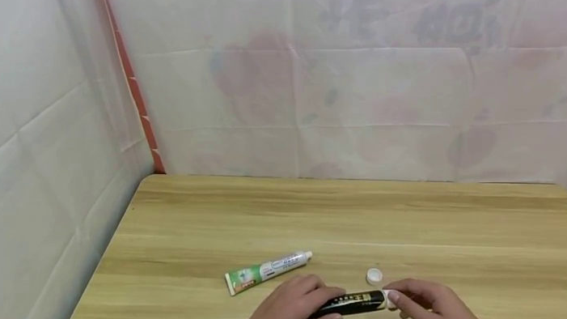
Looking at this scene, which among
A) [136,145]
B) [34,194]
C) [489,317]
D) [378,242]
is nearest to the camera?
[34,194]

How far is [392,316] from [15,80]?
0.715 m

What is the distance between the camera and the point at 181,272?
2.403ft

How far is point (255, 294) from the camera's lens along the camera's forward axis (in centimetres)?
69.4

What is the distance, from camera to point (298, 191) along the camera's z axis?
89.0 centimetres

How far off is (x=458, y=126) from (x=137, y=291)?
2.316ft

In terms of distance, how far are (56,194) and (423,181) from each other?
29.52 inches

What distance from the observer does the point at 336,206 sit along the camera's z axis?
846 mm

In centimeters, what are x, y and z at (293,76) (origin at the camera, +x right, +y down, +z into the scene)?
(1.9, -17.2, 68.2)

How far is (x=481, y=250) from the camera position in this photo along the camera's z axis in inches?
29.54

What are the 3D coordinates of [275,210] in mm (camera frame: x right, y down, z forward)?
(-18, 122, 846)

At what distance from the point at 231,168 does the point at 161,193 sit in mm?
169

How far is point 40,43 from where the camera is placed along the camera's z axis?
0.536 m

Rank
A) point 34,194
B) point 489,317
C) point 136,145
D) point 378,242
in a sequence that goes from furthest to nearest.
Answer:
point 136,145 → point 378,242 → point 489,317 → point 34,194

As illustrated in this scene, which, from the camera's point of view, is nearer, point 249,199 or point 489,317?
point 489,317

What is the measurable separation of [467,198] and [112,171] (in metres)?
0.776

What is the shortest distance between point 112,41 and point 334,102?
16.89 inches

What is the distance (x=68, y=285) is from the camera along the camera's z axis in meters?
0.691

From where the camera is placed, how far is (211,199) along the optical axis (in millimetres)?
866

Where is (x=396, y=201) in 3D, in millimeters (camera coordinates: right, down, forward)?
(253, 102, 851)

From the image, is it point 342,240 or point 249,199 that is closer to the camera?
point 342,240

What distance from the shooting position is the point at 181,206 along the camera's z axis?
0.858 m

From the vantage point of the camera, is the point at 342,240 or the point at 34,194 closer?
the point at 34,194
